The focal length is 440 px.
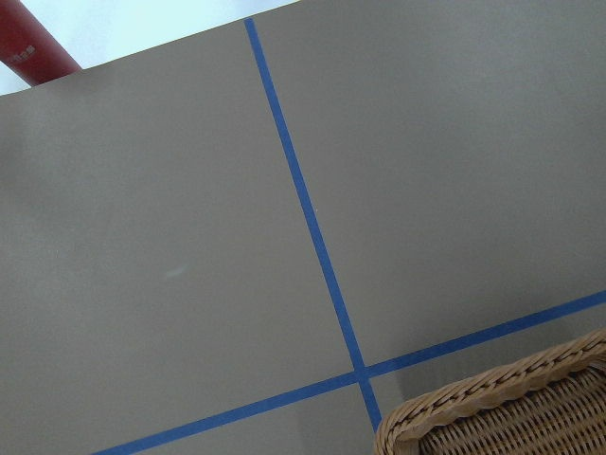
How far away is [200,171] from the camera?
1.508 feet

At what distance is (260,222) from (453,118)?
22.4cm

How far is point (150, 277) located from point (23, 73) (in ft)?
1.002

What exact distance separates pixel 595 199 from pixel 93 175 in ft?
1.660

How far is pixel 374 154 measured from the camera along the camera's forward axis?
1.471 ft

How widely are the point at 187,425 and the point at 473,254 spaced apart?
1.010 ft

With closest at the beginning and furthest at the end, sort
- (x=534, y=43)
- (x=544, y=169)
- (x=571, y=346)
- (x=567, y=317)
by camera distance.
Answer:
(x=571, y=346) → (x=567, y=317) → (x=544, y=169) → (x=534, y=43)

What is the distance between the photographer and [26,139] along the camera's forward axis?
0.486 metres

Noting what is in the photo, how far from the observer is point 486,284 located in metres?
0.406

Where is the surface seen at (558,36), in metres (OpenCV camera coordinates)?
(0.271, -0.205, 0.465)

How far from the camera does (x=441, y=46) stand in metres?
0.473

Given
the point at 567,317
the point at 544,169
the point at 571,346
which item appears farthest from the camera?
the point at 544,169

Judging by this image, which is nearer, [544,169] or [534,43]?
[544,169]

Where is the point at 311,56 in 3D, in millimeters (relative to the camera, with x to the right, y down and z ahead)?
(9, -190, 483)

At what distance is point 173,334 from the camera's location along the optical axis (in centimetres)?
42.0

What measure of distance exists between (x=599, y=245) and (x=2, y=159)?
0.619 meters

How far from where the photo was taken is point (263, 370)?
1.327 feet

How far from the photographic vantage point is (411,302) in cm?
40.8

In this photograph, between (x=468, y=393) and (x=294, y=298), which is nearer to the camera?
(x=468, y=393)

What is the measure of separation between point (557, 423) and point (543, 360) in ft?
0.256

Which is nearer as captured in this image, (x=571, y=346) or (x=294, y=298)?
(x=571, y=346)

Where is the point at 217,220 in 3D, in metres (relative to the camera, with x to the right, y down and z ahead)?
(-0.087, -0.009, 0.445)

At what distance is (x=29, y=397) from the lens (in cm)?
41.6
